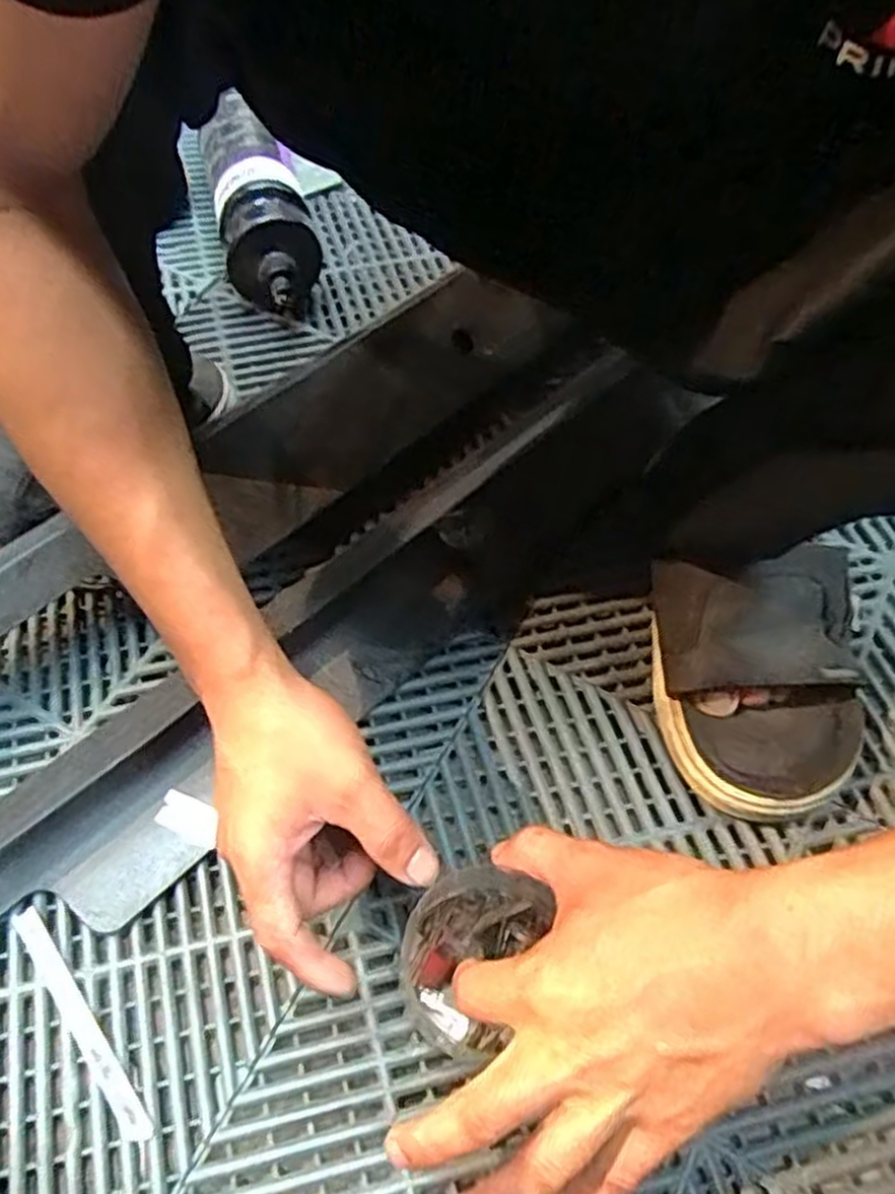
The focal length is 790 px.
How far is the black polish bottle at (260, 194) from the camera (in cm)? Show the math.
Edges: (234, 93), (282, 320)
Physical size ≈ 20.4 cm
Apparent size = √((282 − 234)² + (320 − 93)²) = 232 px
Depth = focal length × physical size ÷ apparent size = 790 × 20.4 ÷ 232 = 69.5 cm
